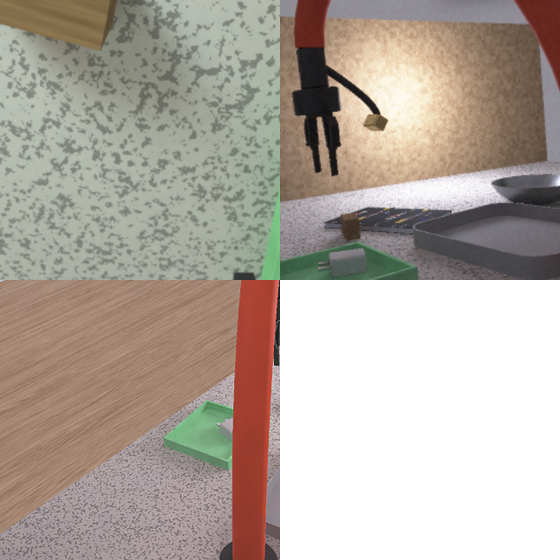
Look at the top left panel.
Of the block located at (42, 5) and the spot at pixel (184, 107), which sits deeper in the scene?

spot at pixel (184, 107)

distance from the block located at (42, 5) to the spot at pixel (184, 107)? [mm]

91

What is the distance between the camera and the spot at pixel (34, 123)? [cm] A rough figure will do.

23

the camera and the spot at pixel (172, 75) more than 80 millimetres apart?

Yes.

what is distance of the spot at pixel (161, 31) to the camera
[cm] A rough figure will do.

19

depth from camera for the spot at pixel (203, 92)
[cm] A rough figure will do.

21

